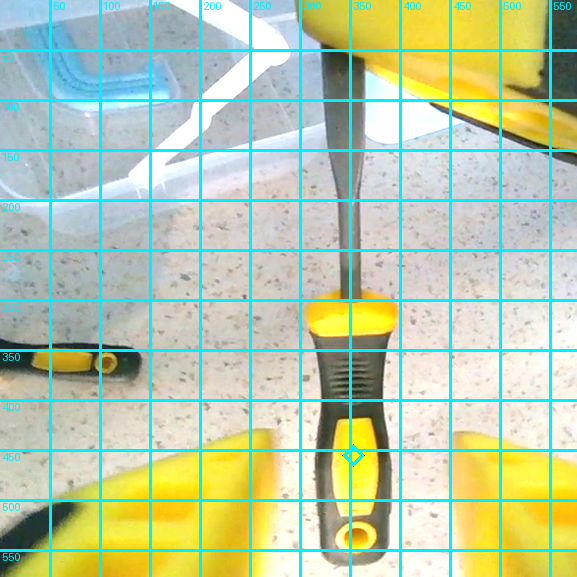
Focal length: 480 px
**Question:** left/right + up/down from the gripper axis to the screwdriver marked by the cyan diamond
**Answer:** 2mm left, 5mm up

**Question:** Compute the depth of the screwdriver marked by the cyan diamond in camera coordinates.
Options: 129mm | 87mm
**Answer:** 87mm

